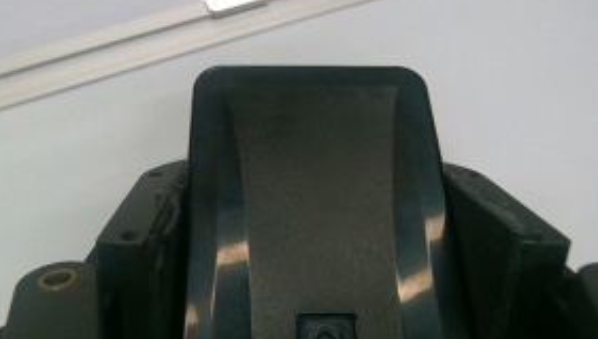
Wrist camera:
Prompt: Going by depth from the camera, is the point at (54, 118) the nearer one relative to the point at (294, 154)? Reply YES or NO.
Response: NO

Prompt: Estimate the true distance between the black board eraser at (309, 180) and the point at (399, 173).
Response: Approximately 1.6 cm.

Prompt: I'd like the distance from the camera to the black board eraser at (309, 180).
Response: 8.1 cm.

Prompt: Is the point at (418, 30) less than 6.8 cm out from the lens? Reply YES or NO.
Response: NO

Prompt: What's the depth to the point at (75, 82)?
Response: Close to 12.6 cm.

